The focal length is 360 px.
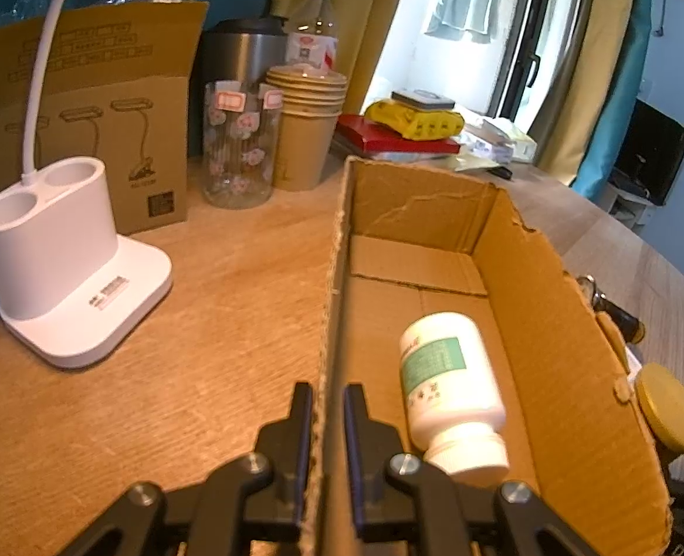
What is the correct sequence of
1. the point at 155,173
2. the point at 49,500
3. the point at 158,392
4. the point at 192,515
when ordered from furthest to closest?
the point at 155,173, the point at 158,392, the point at 49,500, the point at 192,515

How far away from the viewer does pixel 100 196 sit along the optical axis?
17.4 centimetres

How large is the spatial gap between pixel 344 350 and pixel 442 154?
40.1cm

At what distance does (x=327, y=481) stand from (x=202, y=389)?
74 mm

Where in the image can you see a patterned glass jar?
[239, 148]

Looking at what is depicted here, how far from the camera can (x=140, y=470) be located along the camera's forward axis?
11.7 centimetres

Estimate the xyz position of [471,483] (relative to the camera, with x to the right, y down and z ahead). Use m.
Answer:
(0.052, 0.079, 0.117)

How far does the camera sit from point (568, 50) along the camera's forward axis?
84.3cm

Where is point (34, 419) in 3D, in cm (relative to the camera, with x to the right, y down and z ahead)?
(-14.7, 6.5, 11.5)

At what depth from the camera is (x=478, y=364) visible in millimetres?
141

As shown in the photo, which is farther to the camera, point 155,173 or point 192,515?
point 155,173

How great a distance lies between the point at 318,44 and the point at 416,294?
0.284 meters

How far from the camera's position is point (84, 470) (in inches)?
4.24

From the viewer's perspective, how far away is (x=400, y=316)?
0.722 feet

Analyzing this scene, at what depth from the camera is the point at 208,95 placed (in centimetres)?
24.2

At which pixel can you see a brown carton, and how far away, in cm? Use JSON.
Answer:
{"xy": [94, 120], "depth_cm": 17.8}

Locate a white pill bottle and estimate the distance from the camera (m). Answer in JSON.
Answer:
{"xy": [449, 389], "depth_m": 0.133}

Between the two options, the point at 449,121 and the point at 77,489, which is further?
the point at 449,121

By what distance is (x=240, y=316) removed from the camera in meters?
0.201

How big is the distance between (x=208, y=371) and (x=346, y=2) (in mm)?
440
